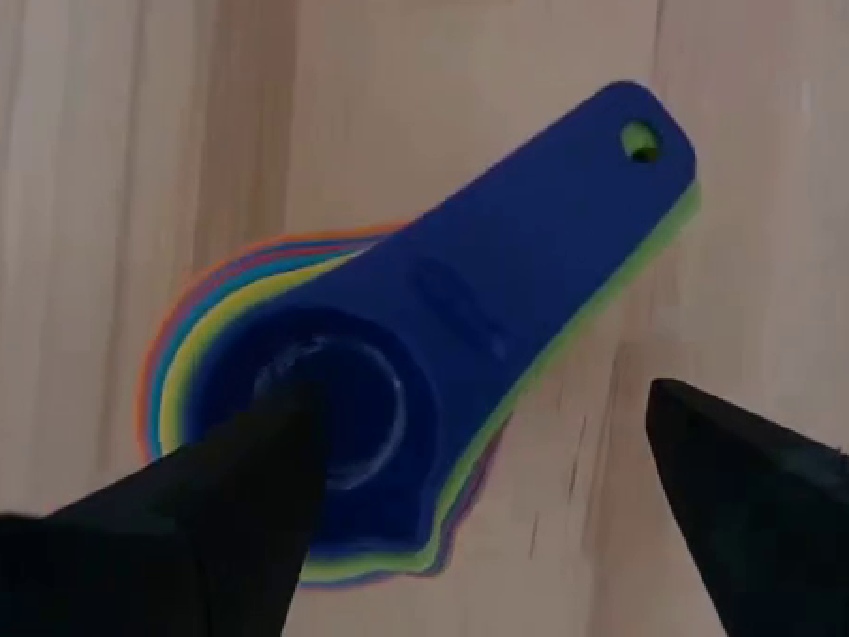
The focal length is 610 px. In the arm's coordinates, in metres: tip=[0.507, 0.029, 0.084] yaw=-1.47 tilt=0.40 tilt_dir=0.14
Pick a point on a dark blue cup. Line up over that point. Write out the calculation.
Dark blue cup: pixel (483, 280)
Spot straight below the gripper: (500, 402)
Error right in the picture ~ -0.004 m
Error up in the picture ~ 0.024 m
Picture right, in the arm's axes = (cos(yaw), sin(yaw)) = (cos(-1.47), sin(-1.47)) = (0.101, -0.995)
Picture up, in the arm's axes = (-sin(yaw), cos(yaw)) = (0.995, 0.101)
Move = error right * picture right + error up * picture up = -0.004 * (0.101, -0.995) + 0.024 * (0.995, 0.101) = (0.023, 0.006) m
Goal = tip + move = (0.507, 0.029) + (0.023, 0.006) = (0.530, 0.035) m
Distance to move = sqrt(0.023**2 + 0.006**2) = 0.024 m
Already lined up (within 0.02 m)? 0.024 >= 0.02, so no
